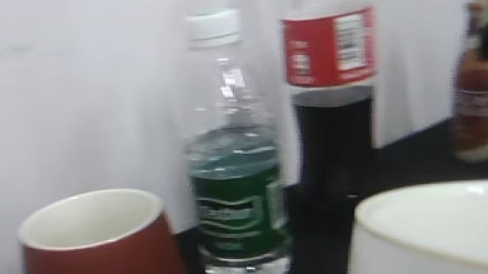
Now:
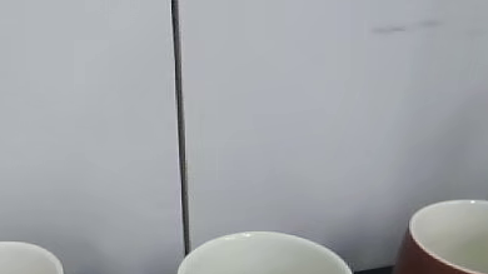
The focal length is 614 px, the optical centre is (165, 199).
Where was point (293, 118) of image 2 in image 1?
[4, 143]
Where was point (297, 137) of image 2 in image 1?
[13, 161]
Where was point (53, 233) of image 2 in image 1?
out of view
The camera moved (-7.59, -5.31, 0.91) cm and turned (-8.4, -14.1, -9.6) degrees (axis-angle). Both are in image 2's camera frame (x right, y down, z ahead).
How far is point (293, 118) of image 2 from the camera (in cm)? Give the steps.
In image 1: (4, 143)
Lens distortion: small
Corrected for the turn = (4, 143) rotated by (8.4, 14.1, 9.6) degrees = (175, 40)
Shift in x = 175 - 293 = -118 px
Pixels from centre = 175 - 165 = 10 px
Depth = (focal length * move right - pixels from centre * move ahead) / shift = (614 * (-7.59) - 10 * 0.91) / (-118) = (-4660.26 - 9.1) / (-118) = -4669.36 / (-118) = 39.6 cm
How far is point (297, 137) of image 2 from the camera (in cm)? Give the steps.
In image 1: (13, 161)
Lens distortion: small
Corrected for the turn = (13, 161) rotated by (8.4, 14.1, 9.6) degrees = (181, 59)
Shift in x = 181 - 297 = -116 px
Pixels from centre = 181 - 165 = 16 px
Depth = (focal length * move right - pixels from centre * move ahead) / shift = (614 * (-7.59) - 16 * 0.91) / (-116) = (-4660.26 - 14.56) / (-116) = -4674.82 / (-116) = 40.3 cm
